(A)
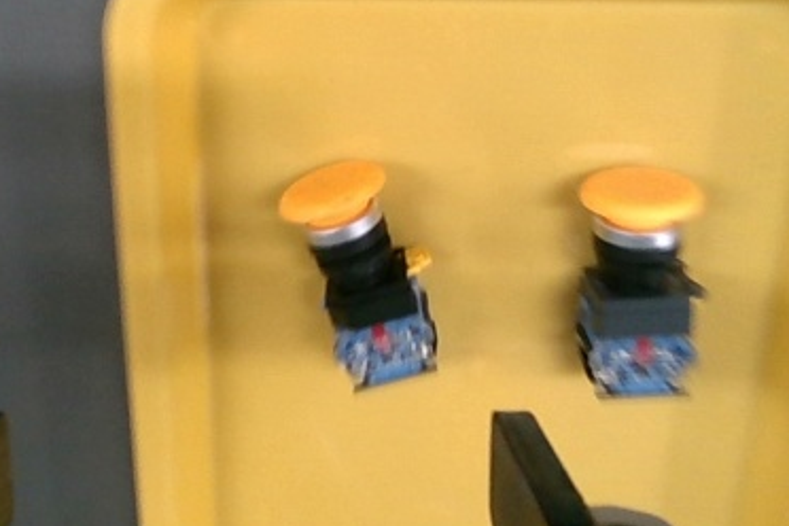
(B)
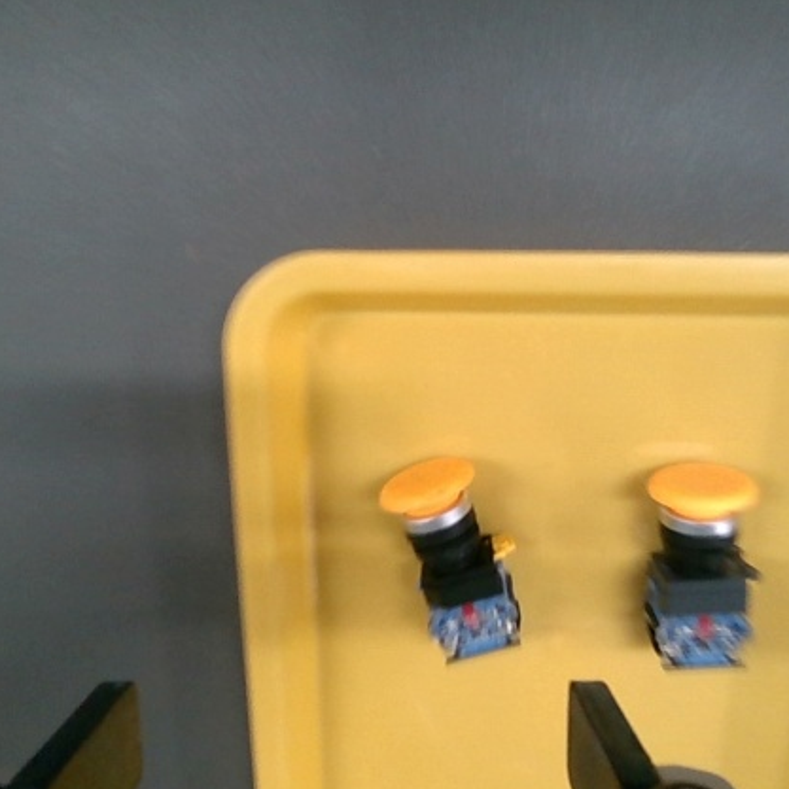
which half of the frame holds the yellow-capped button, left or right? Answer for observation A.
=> right
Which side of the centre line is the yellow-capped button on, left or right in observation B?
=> right
